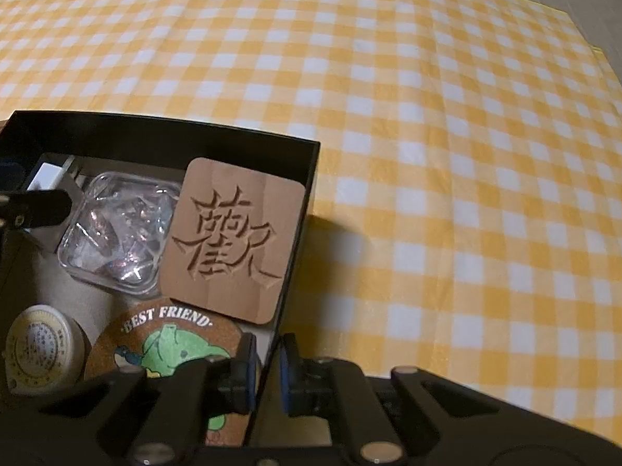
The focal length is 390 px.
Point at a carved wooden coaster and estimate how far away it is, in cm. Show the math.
Pixel: (235, 219)
Edges: (211, 310), (250, 170)
Span in the image = sqrt((250 - 211)**2 + (310 - 170)**2) = 145 px
True span ~ 7.4 cm
Distance = focal length * true span / span in the image = 390 * 7.4 / 145 = 19.9 cm
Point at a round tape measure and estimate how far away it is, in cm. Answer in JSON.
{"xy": [44, 353], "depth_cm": 18.2}
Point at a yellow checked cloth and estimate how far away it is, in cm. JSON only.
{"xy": [486, 240], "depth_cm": 22.0}
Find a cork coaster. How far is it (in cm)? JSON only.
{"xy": [159, 335], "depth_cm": 19.6}
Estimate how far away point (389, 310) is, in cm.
20.5
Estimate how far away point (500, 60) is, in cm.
29.8
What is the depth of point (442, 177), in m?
0.241
